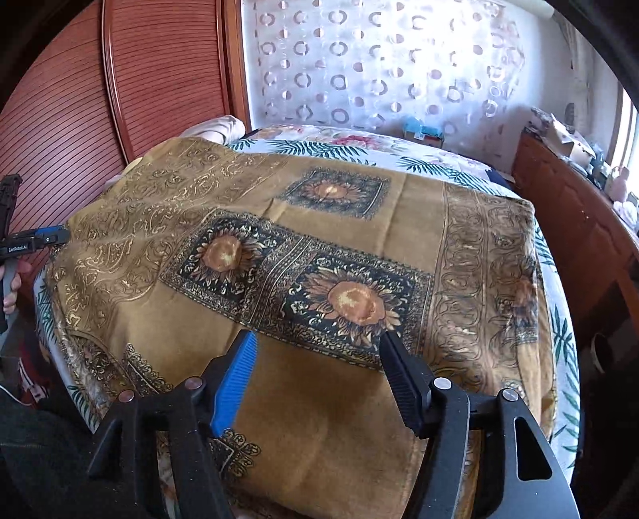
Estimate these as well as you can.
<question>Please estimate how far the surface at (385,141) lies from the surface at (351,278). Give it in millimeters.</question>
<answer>1303 mm</answer>
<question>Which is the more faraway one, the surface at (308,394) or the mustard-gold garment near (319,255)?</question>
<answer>the mustard-gold garment near (319,255)</answer>
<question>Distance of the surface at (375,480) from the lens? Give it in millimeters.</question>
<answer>75 mm</answer>
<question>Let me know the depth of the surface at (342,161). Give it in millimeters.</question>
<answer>308 mm</answer>
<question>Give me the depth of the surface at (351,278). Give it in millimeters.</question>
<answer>160 mm</answer>
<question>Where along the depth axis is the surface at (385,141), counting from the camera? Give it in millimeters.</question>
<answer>1188 mm</answer>
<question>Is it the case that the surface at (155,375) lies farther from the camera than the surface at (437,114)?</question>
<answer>nope</answer>
